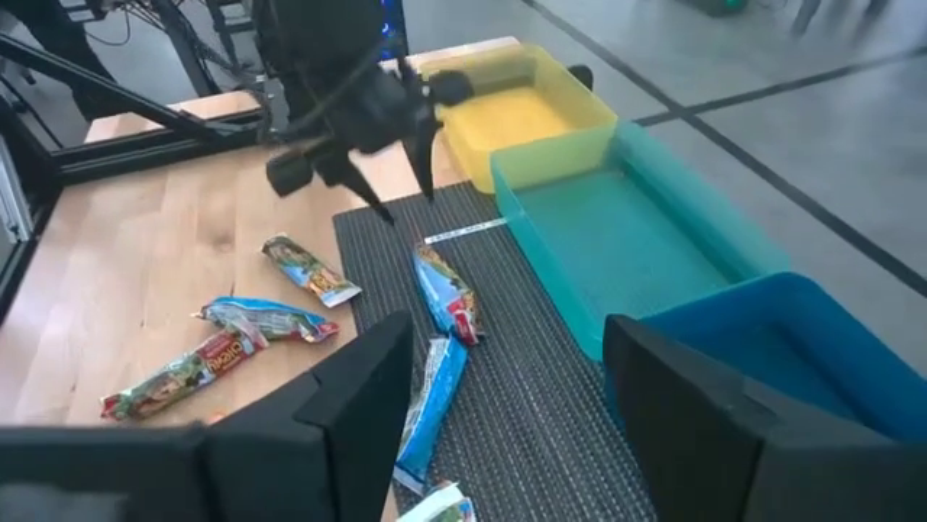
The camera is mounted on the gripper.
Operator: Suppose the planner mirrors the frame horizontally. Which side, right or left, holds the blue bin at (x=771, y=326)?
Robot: left
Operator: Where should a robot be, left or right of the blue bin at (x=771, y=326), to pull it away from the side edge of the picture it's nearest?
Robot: left
